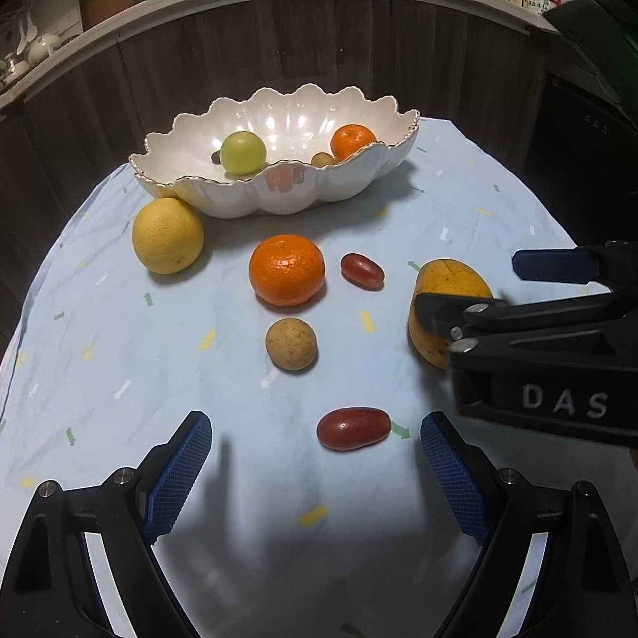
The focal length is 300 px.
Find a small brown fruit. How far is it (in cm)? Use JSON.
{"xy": [322, 158], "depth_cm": 25.0}
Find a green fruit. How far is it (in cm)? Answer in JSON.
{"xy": [244, 152], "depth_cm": 24.9}
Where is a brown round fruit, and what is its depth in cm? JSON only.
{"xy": [291, 342], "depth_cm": 14.6}
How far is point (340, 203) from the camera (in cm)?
24.5
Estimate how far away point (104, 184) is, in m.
0.319
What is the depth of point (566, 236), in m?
0.207
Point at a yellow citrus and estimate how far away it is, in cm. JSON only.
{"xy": [168, 234], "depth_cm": 17.5}
